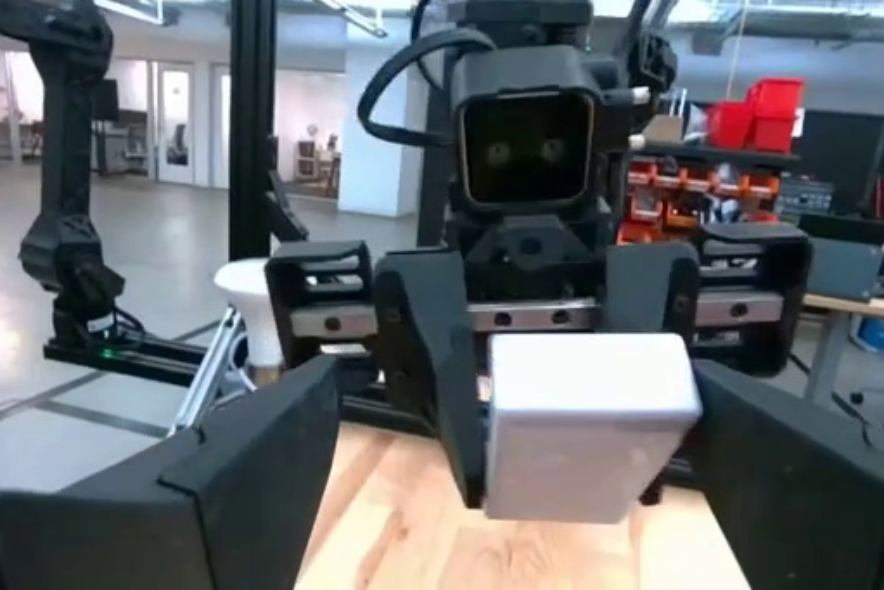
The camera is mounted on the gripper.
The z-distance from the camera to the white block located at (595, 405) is 3.7 in.
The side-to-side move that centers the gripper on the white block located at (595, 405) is 0.5 in to the right.
